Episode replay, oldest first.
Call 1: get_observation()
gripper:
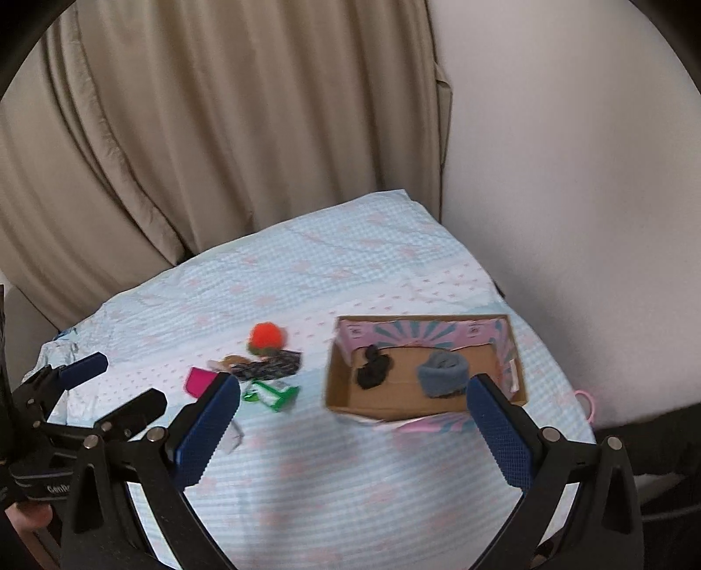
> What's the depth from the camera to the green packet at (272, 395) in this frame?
0.448m
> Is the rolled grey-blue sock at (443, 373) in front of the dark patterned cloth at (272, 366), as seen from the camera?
Yes
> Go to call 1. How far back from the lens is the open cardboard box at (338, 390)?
0.424m
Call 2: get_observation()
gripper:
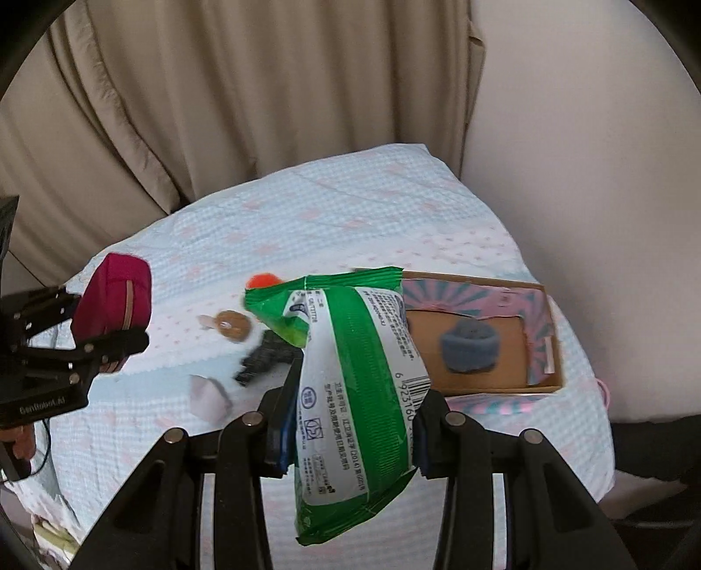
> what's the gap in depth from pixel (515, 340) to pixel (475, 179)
0.384m
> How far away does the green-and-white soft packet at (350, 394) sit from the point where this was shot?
0.087m
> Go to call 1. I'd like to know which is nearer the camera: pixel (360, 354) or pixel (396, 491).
Pixel (396, 491)
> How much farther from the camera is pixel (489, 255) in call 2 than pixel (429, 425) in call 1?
0.117m
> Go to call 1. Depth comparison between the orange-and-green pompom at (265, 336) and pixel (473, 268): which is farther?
Pixel (473, 268)
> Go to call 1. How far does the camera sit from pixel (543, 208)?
0.467m
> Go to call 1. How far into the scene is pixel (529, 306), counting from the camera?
0.631m
